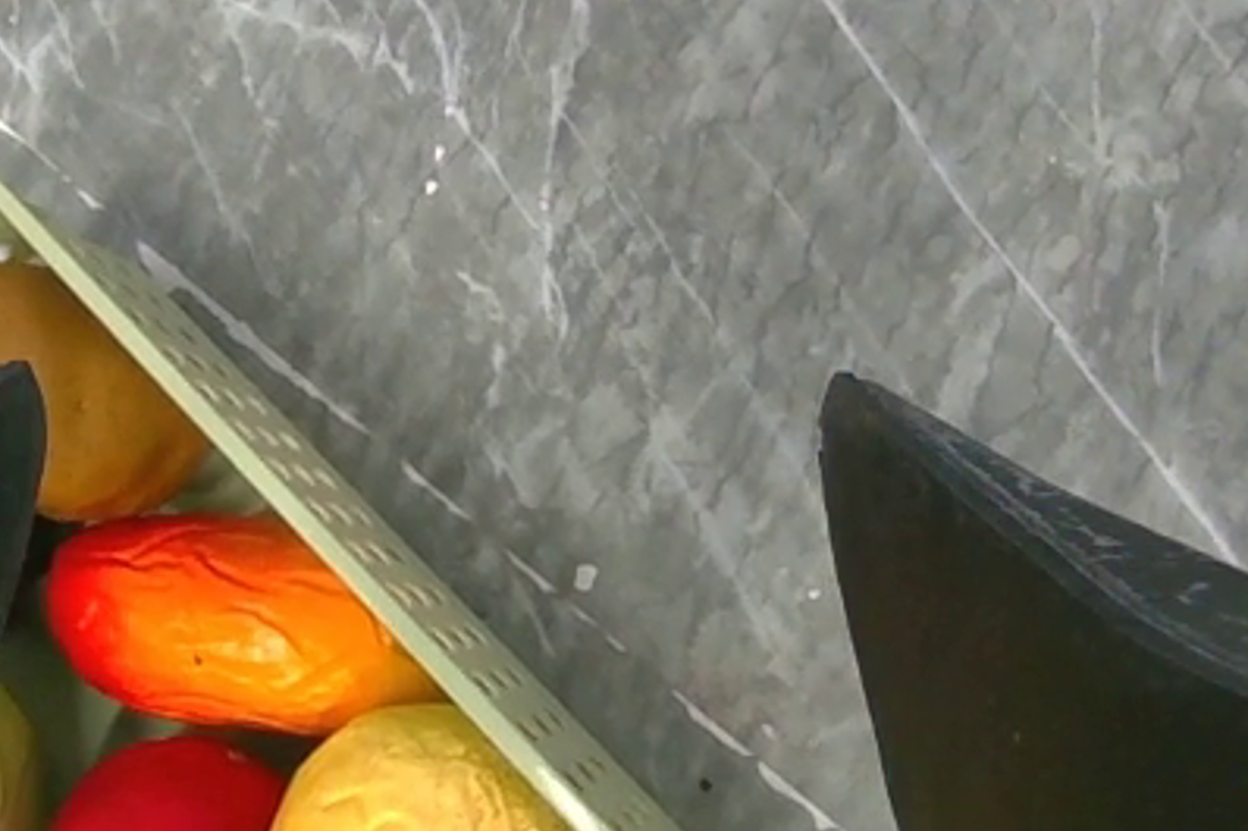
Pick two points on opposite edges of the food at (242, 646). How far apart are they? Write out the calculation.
Real span ≈ 5.3 cm
Opposite edges: (238, 725), (249, 516)
Span in pixels = √((249 − 238)² + (725 − 516)²) = 209 px
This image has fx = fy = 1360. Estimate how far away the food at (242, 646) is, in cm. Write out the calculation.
Depth = focal length × real span / span in pixels = 1360 × 5.3 / 209 = 34.5 cm
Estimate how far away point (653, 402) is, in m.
0.373
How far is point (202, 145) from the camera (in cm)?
43.2
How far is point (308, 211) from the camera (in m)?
0.416
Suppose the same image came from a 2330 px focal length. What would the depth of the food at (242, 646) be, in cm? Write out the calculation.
Depth = focal length × real span / span in pixels = 2330 × 5.3 / 209 = 59.1 cm
